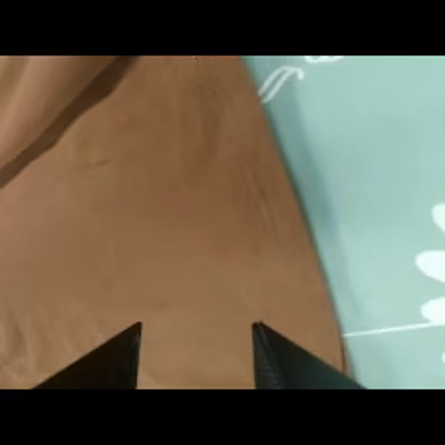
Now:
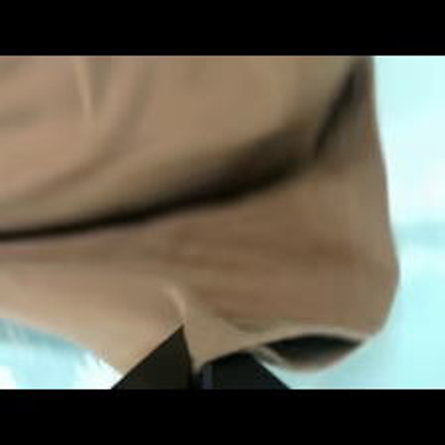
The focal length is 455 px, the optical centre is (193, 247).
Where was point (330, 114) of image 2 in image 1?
out of view
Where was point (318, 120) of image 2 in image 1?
out of view
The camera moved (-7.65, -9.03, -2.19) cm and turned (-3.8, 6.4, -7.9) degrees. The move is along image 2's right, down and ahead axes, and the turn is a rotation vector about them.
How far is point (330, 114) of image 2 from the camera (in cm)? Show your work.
Match in image 1: out of view, so can't triangulate
Estimated depth ≈ 21.8 cm
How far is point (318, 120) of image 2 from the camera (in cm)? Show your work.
Match in image 1: out of view, so can't triangulate
Estimated depth ≈ 22.3 cm
